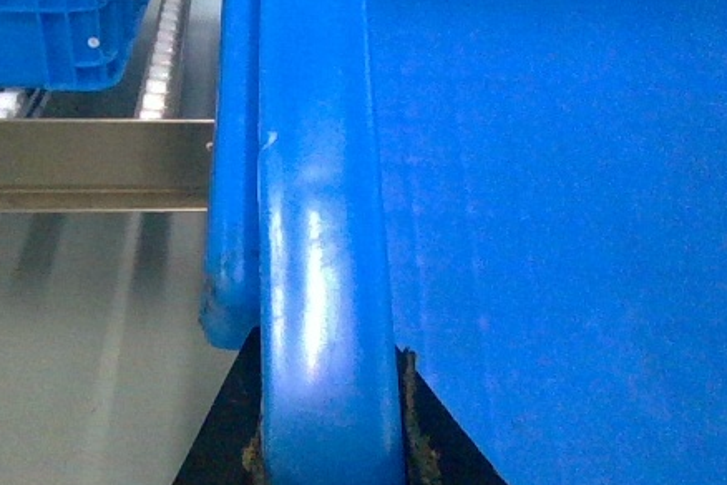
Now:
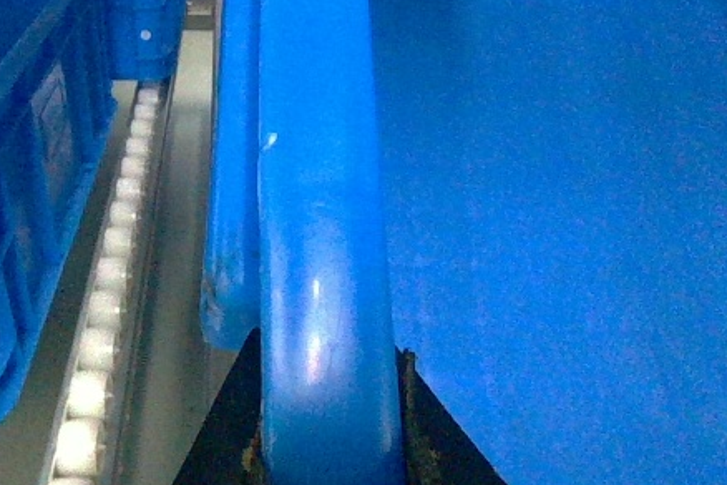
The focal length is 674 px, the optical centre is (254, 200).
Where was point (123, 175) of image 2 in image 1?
[154, 63]
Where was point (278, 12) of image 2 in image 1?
moved
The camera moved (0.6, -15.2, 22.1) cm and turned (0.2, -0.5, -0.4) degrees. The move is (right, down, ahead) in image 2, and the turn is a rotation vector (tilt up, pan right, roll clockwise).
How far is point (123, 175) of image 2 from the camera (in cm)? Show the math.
In image 1: (154, 63)
Lens distortion: small
With the camera's turn undone = (154, 63) rotated by (-0.2, 0.5, 0.4) degrees = (161, 65)
Disparity in y = 65 - 175 = -110 px
Pixels from centre = 65 - 200 = -135 px
Depth = (focal length · move down - pixels from centre · move ahead) / disparity = (674 · (-15.2) - (-135) · 22.1) / (-110) = (-10244.8 - (-2983.5)) / (-110) = -7261.3 / (-110) = 66.0 cm
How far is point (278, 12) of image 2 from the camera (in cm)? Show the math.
In image 1: it moved, so can't triangulate
Estimated depth ≈ 9.7 cm
